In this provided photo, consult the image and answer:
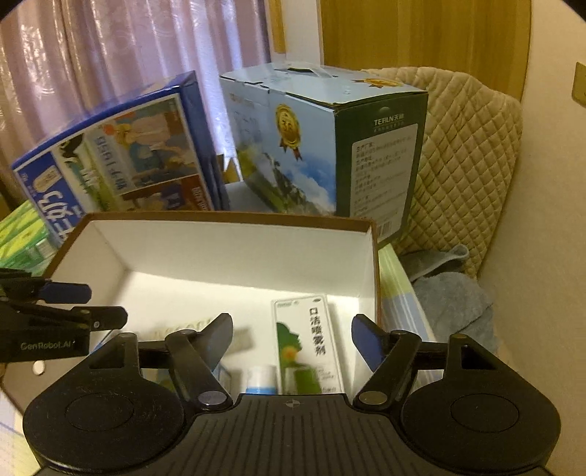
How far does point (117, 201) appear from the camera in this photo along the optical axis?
294 millimetres

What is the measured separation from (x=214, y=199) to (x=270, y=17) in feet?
2.034

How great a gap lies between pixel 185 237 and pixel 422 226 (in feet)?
1.518

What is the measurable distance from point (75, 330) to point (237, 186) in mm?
398

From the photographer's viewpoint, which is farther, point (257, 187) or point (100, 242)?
point (257, 187)

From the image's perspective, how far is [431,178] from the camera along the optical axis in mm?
454

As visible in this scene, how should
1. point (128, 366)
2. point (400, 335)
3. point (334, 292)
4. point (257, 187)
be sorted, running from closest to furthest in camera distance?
point (128, 366) → point (400, 335) → point (334, 292) → point (257, 187)

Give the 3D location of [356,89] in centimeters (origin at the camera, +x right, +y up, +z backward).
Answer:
(5.5, 14.2, -20.4)

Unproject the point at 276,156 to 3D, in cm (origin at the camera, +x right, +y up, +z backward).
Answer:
(-1.8, 11.3, -30.5)

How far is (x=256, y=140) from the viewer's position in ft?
1.088

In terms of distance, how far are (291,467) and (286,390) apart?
0.629 feet

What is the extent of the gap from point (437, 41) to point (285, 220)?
43.7 centimetres

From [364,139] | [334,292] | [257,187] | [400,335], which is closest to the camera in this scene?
[400,335]

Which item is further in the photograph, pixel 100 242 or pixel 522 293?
pixel 522 293

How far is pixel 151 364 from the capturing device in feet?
0.262

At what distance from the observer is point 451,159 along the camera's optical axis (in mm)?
438

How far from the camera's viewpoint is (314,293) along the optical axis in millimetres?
307

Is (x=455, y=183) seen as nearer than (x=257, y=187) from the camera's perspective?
No

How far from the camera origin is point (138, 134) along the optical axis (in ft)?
0.784

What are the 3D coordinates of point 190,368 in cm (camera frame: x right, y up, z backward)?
(-2.9, -3.3, -7.0)

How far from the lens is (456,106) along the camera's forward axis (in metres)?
0.368

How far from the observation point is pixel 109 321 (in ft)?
0.555

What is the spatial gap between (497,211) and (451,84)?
34.4 centimetres
